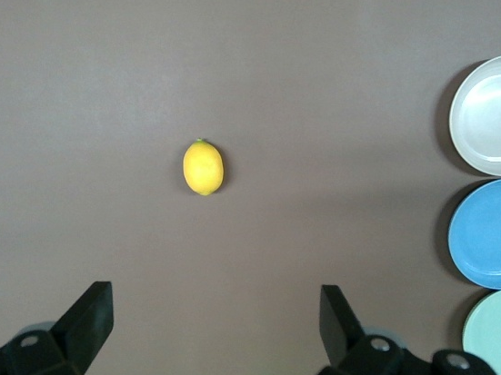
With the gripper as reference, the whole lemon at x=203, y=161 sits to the left.
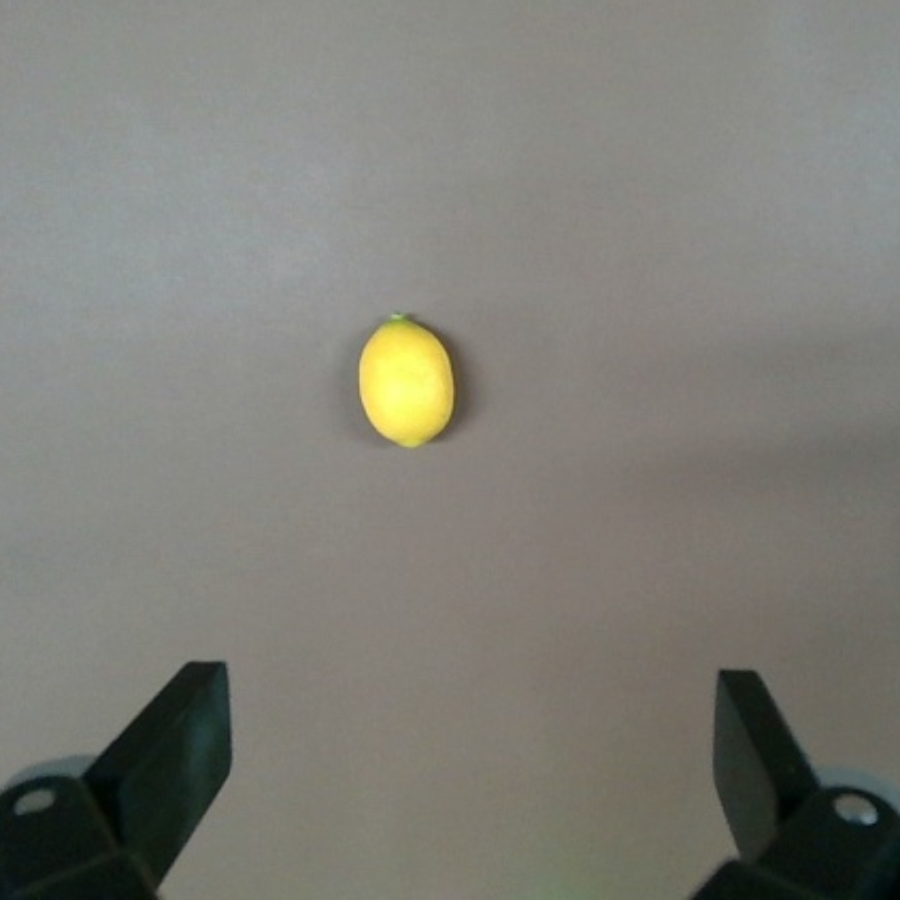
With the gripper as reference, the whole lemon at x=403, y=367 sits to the left.
